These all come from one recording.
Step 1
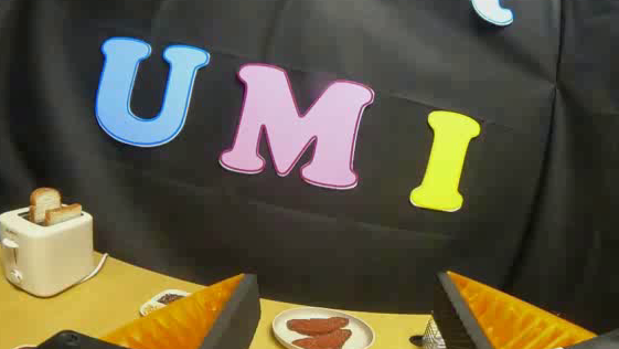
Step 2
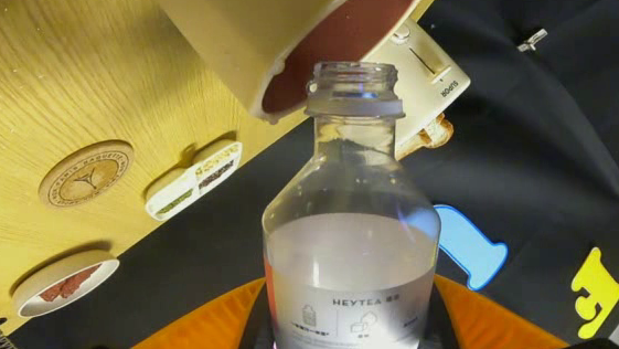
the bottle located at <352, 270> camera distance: 0.099 m
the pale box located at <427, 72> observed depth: 0.428 m
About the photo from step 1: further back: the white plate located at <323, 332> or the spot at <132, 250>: The spot at <132, 250>
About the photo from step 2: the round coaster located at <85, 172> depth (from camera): 0.246 m
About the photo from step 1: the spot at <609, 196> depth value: 0.669 m
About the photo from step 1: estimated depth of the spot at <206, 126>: 0.853 m
